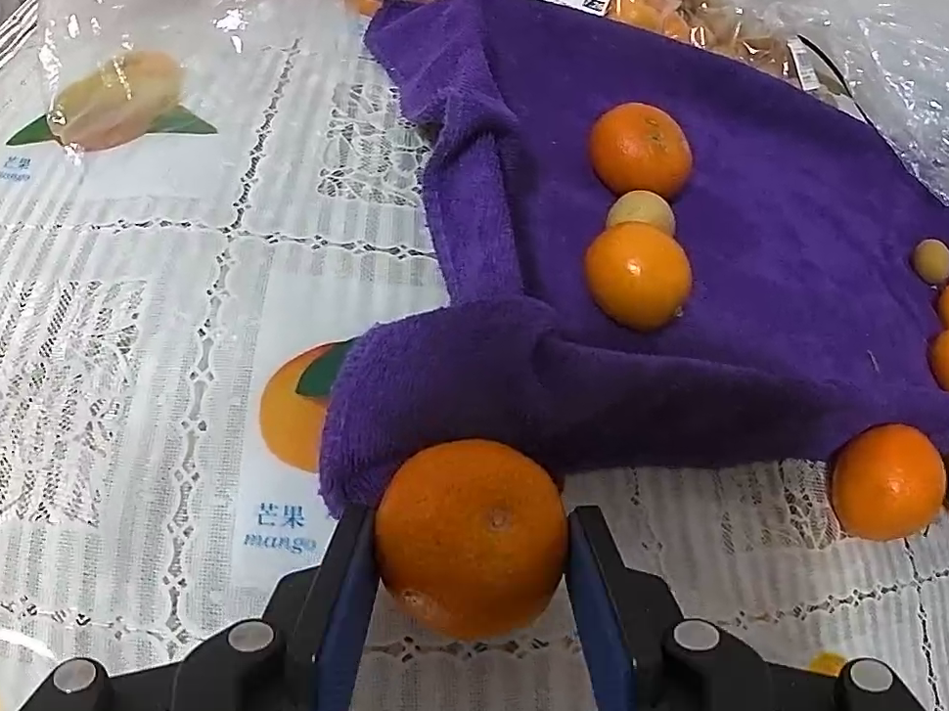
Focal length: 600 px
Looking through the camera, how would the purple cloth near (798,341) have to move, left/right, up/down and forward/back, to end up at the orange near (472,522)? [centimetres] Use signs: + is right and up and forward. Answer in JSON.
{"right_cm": -12.9, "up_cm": -3.8, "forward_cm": -10.7}
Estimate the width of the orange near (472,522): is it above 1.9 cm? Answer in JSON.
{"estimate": true}
